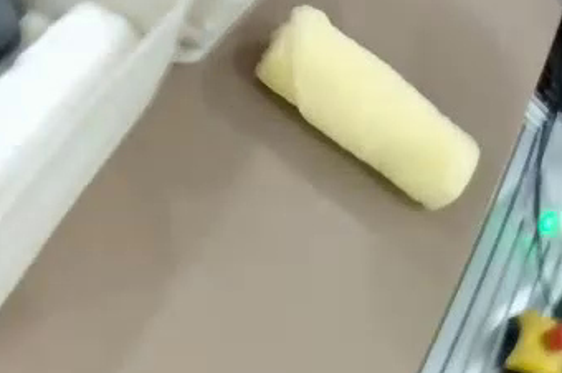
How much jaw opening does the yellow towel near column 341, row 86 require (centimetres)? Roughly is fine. 8
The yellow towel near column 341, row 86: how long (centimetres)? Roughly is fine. 21
